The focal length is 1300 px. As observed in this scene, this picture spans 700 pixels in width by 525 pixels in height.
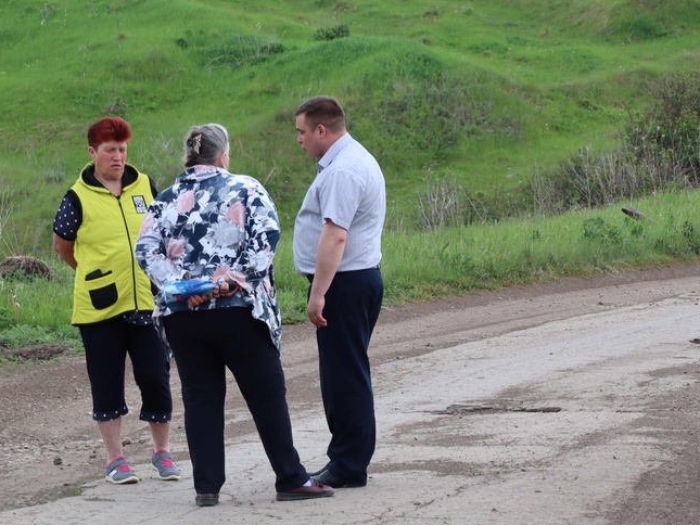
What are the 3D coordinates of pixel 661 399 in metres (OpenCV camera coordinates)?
(2.04, 0.90, 8.44)

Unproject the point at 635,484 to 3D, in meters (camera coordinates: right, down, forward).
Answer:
(1.40, 1.09, 6.34)

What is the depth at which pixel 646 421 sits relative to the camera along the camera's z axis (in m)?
7.79

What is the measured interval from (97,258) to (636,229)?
10939mm

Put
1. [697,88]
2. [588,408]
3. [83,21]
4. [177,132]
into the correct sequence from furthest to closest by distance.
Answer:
[83,21] → [177,132] → [697,88] → [588,408]

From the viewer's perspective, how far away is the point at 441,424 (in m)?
8.06

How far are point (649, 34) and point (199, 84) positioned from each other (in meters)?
14.4

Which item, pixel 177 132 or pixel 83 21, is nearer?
pixel 177 132

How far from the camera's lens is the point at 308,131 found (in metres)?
6.47

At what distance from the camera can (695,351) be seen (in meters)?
10.2

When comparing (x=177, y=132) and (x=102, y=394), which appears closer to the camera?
(x=102, y=394)

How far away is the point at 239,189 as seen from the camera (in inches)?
245

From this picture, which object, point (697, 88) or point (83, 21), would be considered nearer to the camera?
point (697, 88)

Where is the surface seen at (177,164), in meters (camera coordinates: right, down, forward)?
(-3.58, -2.05, 27.53)

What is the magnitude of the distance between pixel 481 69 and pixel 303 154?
626 cm

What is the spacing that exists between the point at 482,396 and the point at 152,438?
231cm

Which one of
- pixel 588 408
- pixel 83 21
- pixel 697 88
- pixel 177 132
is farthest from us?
pixel 83 21

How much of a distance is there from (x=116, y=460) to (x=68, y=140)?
25.2 meters

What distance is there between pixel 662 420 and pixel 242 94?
25.6 m

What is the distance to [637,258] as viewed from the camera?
16.0 metres

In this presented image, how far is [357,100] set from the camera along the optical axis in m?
31.3

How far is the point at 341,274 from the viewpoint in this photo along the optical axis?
6441mm

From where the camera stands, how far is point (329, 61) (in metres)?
33.4
